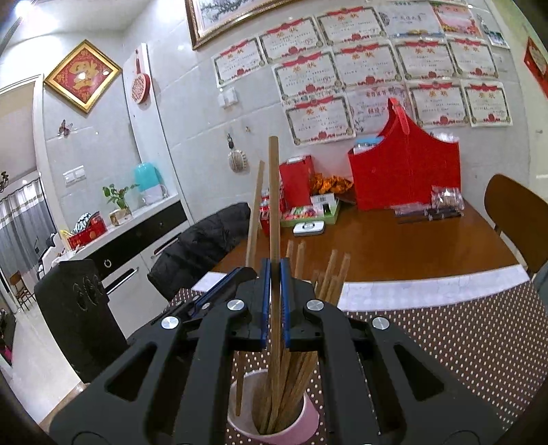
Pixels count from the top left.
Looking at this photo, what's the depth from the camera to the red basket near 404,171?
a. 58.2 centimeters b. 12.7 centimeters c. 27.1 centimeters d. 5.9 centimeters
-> a.
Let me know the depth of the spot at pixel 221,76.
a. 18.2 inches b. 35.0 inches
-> b.
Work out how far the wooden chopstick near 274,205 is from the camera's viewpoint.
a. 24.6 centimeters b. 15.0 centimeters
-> b.
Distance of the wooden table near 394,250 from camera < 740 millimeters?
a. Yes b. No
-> a.
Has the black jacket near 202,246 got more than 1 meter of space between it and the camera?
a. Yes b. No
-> b.
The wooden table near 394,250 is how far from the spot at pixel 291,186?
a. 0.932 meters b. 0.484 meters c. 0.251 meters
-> b.
